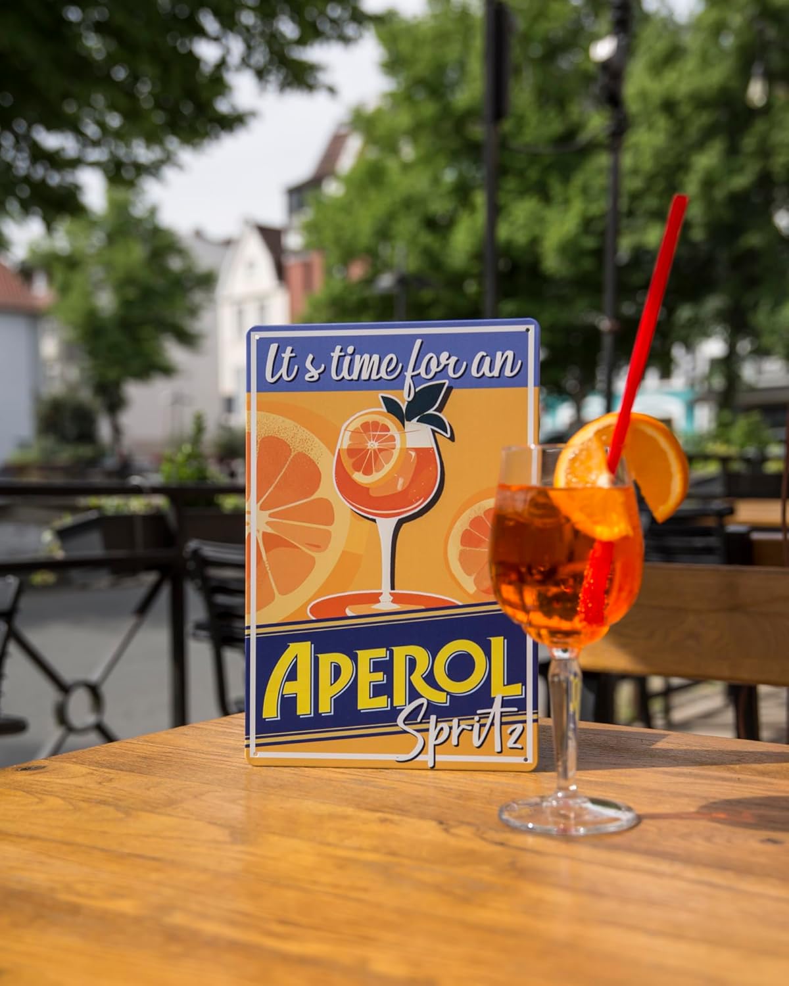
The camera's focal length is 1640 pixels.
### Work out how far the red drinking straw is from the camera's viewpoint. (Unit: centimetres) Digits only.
102.4

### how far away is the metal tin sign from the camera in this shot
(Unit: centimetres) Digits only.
115.5

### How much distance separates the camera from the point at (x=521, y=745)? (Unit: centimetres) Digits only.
112.5

